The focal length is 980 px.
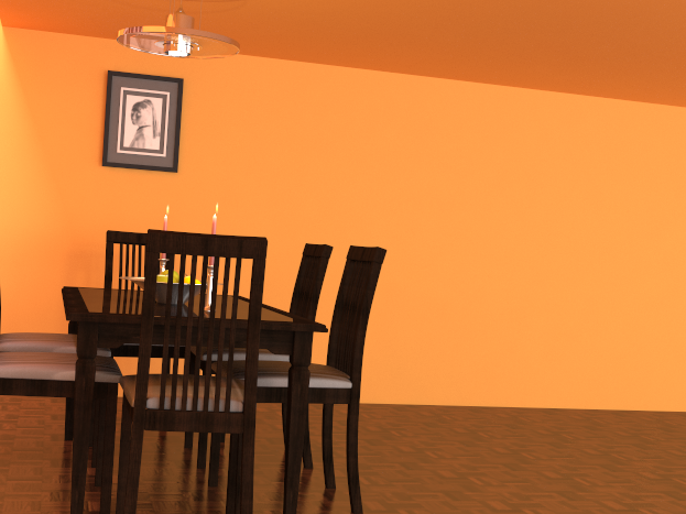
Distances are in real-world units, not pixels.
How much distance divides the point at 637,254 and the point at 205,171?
2.45m

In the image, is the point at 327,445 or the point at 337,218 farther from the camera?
the point at 337,218

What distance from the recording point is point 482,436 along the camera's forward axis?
435 cm

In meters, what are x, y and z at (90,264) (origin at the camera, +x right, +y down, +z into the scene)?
(-1.21, 0.04, 4.64)

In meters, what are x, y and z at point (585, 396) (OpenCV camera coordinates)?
(1.34, 0.77, 5.43)

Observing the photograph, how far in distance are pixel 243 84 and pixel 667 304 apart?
2675 millimetres

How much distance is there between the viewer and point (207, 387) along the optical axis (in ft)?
7.60

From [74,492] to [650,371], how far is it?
3.88m

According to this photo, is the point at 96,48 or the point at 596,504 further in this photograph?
the point at 96,48

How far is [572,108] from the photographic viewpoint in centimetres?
536

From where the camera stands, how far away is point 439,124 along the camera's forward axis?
16.9ft

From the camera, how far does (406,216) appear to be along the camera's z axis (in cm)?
510

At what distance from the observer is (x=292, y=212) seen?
492cm

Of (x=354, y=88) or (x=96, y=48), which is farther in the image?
(x=354, y=88)

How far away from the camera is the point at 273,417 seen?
444 cm

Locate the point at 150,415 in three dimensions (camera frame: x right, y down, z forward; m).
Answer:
(-0.46, 0.37, 2.29)

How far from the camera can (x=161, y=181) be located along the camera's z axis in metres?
4.73

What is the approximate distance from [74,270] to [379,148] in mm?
1652

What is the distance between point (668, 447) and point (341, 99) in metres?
2.28

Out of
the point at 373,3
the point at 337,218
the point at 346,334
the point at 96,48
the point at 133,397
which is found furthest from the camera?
the point at 337,218

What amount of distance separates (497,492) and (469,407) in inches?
73.3

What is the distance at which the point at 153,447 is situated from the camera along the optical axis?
361cm

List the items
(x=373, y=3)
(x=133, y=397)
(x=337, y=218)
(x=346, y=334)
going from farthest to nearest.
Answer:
(x=337, y=218)
(x=373, y=3)
(x=346, y=334)
(x=133, y=397)
